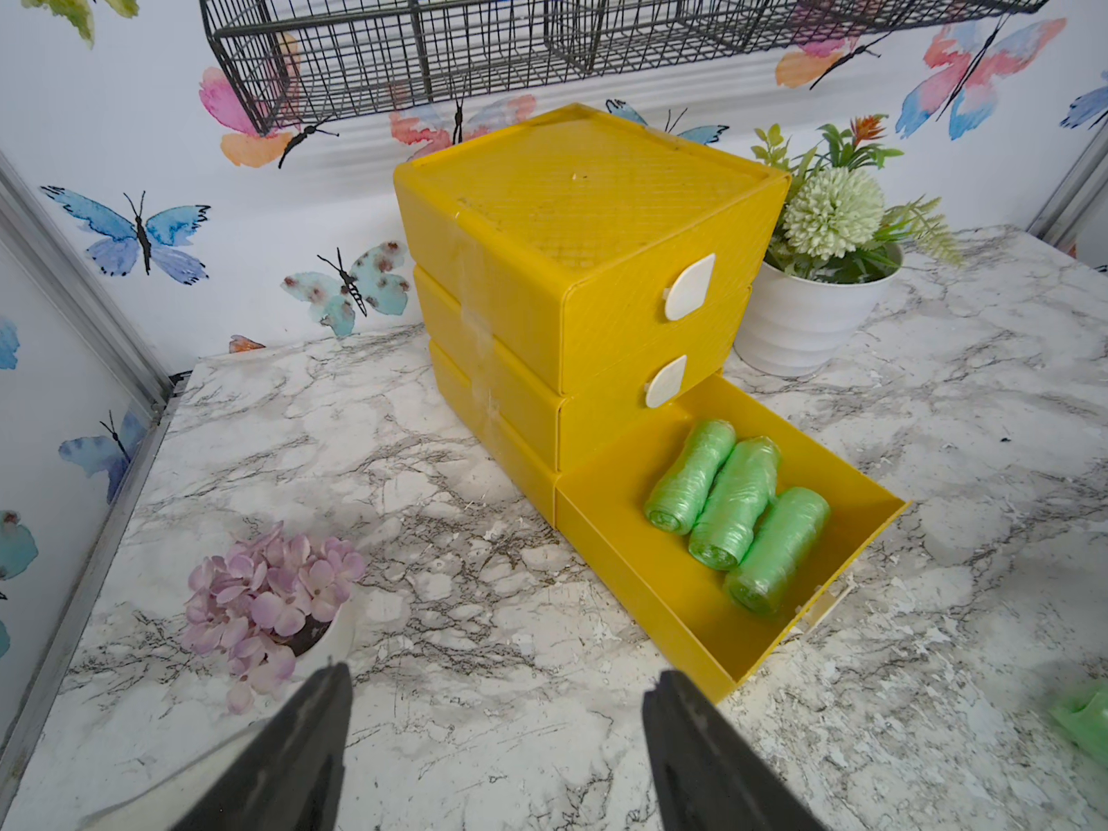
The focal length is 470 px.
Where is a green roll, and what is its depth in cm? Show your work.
Position in the image: (681, 492)
Endpoints: (661, 530), (719, 420)
Size in pixels = √((719 − 661)² + (530 − 420)²) = 124 px
Real size ≈ 10.4 cm
Depth = focal length × real size / size in pixels = 470 × 10.4 / 124 = 39.4 cm
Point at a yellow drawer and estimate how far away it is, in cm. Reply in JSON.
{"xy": [561, 217], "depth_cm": 27.7}
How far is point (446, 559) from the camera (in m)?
0.39
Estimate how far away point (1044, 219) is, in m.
0.61
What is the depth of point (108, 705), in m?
0.34
